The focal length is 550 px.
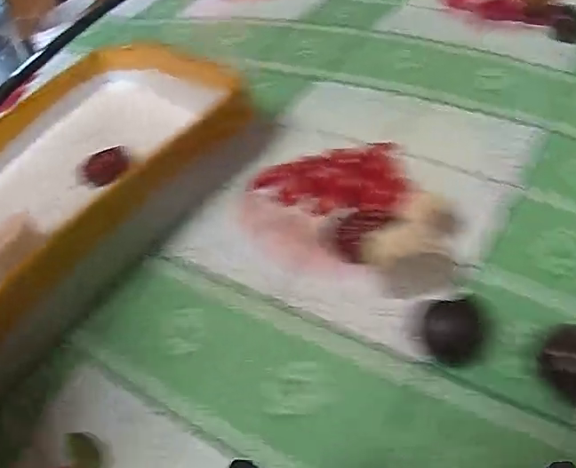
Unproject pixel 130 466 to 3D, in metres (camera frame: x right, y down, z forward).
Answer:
(-0.062, 0.083, 0.186)

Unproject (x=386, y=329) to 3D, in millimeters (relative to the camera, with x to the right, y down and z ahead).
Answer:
(36, 35, 198)

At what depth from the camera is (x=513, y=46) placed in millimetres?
303

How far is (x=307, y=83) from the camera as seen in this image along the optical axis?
31.8 centimetres

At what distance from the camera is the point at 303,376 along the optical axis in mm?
194

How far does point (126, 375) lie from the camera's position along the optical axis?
0.215 m

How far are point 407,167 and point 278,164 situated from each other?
0.064 metres

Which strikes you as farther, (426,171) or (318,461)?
(426,171)

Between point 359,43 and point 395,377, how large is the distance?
230 millimetres

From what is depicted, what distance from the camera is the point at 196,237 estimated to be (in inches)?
10.02

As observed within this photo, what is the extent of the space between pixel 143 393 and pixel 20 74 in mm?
384

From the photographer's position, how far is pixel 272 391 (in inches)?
7.59

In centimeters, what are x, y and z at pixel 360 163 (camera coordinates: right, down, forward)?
(3.4, -3.4, 25.9)

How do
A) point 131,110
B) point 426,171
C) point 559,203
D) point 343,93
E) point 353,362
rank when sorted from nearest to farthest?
1. point 353,362
2. point 559,203
3. point 426,171
4. point 343,93
5. point 131,110

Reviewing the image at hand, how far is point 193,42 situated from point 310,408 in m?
0.308

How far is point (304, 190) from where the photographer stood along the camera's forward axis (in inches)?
10.07

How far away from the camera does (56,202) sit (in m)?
0.309

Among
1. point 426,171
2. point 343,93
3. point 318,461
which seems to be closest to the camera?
point 318,461

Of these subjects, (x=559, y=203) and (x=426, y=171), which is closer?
(x=559, y=203)

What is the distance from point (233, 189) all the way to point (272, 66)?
112 mm

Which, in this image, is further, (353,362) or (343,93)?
(343,93)

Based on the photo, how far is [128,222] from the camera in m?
0.234

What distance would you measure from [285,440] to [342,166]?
5.29 inches
